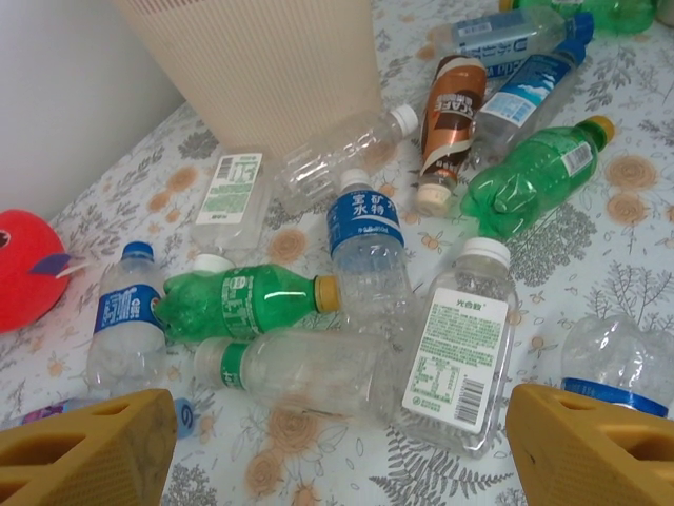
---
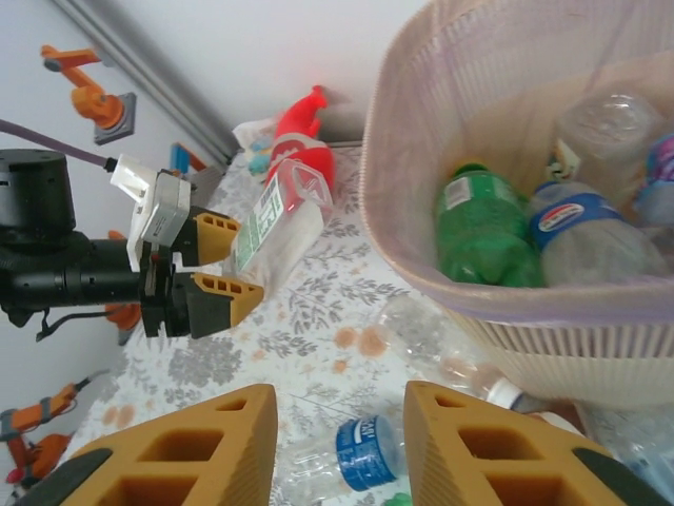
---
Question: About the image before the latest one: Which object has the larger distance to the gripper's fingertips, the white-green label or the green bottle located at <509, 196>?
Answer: The green bottle.

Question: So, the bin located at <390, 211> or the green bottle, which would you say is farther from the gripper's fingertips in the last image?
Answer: The green bottle.

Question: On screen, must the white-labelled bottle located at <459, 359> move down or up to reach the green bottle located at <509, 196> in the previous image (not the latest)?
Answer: Up.

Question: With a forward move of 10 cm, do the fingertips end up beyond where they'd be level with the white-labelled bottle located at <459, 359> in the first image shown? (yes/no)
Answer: No.

